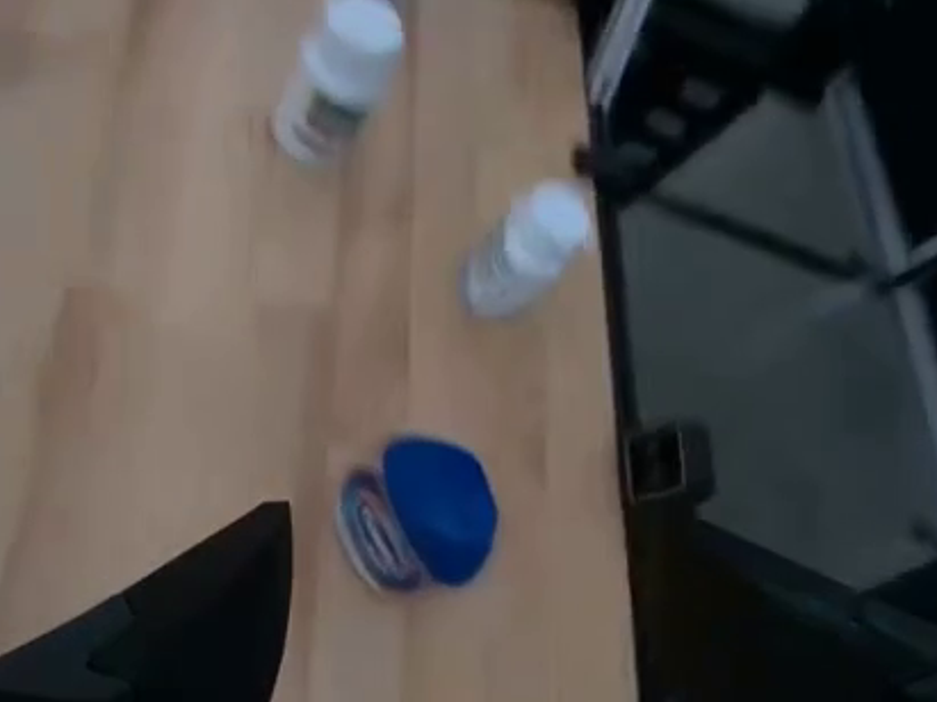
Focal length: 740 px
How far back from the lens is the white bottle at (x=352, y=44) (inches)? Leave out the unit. 14.7
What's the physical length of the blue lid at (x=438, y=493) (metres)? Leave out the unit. 0.064
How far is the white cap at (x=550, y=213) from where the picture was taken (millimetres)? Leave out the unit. 406
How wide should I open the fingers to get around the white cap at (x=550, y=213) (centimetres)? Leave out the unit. 4.5
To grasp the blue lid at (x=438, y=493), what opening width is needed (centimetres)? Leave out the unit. 4.0
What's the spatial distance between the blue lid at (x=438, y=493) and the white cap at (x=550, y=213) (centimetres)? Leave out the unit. 18.3
